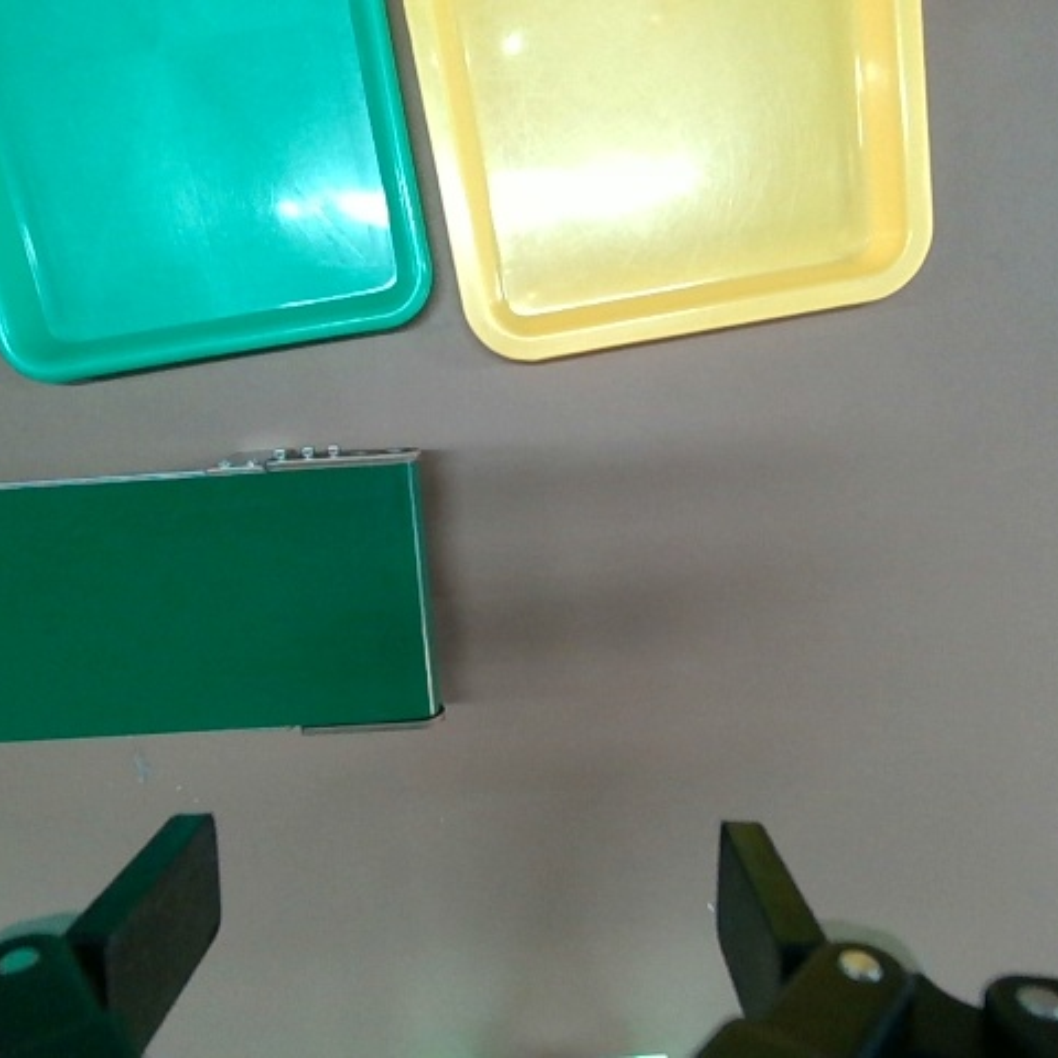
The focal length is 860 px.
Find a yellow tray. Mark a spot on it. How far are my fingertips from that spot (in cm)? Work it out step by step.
Where the fingertips would meet: pixel (476, 843), depth ≈ 16.4 cm
Yellow tray: pixel (666, 166), depth ≈ 48.5 cm
Ahead = object depth − fingertip depth = 48.5 − 16.4 = 32.1 cm
Right of the fingertips ≈ 8.8 cm
Down from the fingertips ≈ -26.9 cm
Straight-line distance = √(ahead² + right² + down²) = √(32.1² + 8.8² + (-26.9)²) = 42.8 cm
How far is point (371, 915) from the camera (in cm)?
60.9
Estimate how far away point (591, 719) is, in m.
0.572
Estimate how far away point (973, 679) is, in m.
0.568
